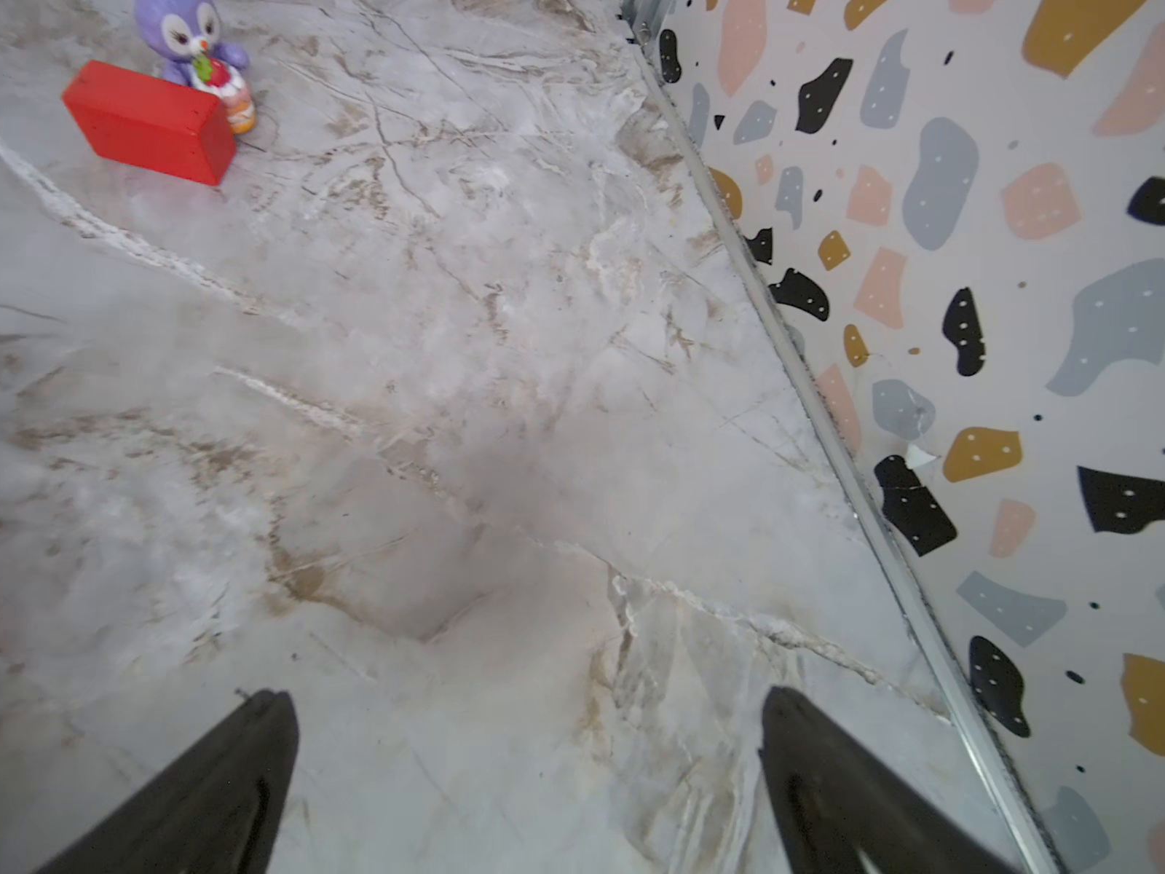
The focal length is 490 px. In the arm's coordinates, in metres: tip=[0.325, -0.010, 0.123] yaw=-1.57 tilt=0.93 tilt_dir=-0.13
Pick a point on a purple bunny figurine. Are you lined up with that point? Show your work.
Purple bunny figurine: pixel (182, 34)
Where the gripper would land if lowered vertically: (483, 702)
Gap right in the picture ≈ -0.162 m
Gap up in the picture ≈ 0.265 m
Picture right, in the arm's axes = (cos(yaw), sin(yaw)) = (cos(-1.57), sin(-1.57)) = (0.001, -1.000)
Picture up, in the arm's axes = (-sin(yaw), cos(yaw)) = (1.000, 0.001)
Move = gap right · picture right + gap up · picture up = -0.162 · (0.001, -1.000) + 0.265 · (1.000, 0.001) = (0.265, 0.162) m
New position = tip + move = (0.325, -0.010) + (0.265, 0.162) = (0.590, 0.152) m
Distance to move = √(0.265² + 0.162²) = 0.311 m
Lined up (within 0.02 m)? 0.311 ≥ 0.02, so no
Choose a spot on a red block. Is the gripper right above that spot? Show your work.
Red block: pixel (157, 125)
Where the gripper would land if lowered vertically: (483, 702)
Gap right in the picture ≈ -0.165 m
Gap up in the picture ≈ 0.221 m
Picture right, in the arm's axes = (cos(yaw), sin(yaw)) = (cos(-1.57), sin(-1.57)) = (0.001, -1.000)
Picture up, in the arm's axes = (-sin(yaw), cos(yaw)) = (1.000, 0.001)
Move = gap right · picture right + gap up · picture up = -0.165 · (0.001, -1.000) + 0.221 · (1.000, 0.001) = (0.221, 0.165) m
New position = tip + move = (0.325, -0.010) + (0.221, 0.165) = (0.546, 0.155) m
Distance to move = √(0.221² + 0.165²) = 0.276 m
Lined up (within 0.02 m)? 0.276 ≥ 0.02, so no
